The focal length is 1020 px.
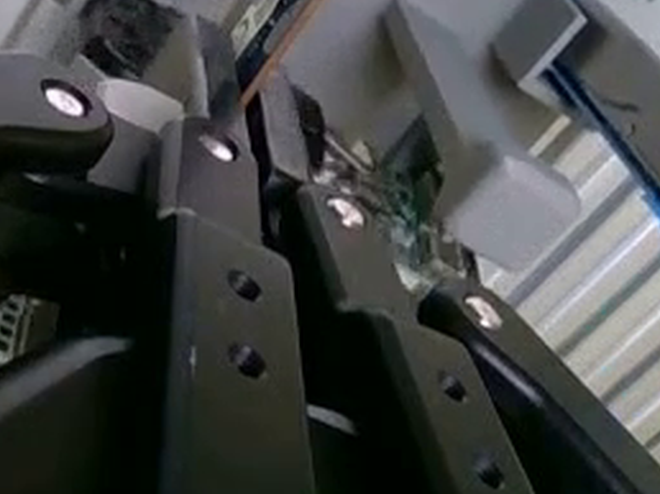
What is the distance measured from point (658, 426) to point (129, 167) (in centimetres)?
47.8

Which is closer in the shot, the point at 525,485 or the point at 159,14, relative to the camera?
the point at 525,485

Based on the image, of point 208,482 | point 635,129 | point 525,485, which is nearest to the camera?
point 208,482

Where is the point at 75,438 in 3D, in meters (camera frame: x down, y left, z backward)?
(0.014, 0.019, -0.076)

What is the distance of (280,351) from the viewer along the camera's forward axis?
88 millimetres

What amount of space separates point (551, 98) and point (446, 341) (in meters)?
0.289

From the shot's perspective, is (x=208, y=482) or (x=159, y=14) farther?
(x=159, y=14)

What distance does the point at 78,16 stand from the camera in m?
0.328

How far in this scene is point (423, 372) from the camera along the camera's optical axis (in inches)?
3.81

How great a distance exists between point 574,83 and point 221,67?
25.5cm

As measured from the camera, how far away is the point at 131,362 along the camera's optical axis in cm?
8.7

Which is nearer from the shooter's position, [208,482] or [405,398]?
[208,482]

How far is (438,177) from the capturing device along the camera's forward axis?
39.5cm

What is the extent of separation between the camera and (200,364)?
8.0 cm

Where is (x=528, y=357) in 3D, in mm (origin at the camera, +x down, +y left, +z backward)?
(12, -21, -118)

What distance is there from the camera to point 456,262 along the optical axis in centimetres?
37.5

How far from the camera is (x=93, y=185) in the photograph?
10.3 centimetres

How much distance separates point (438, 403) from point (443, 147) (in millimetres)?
214

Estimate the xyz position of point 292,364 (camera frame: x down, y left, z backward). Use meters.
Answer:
(0.010, 0.003, -0.087)

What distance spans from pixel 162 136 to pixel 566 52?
0.288 metres

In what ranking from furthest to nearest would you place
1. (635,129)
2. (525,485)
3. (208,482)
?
(635,129), (525,485), (208,482)

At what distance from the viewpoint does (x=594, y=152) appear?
0.446m

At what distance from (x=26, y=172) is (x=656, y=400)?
481 mm
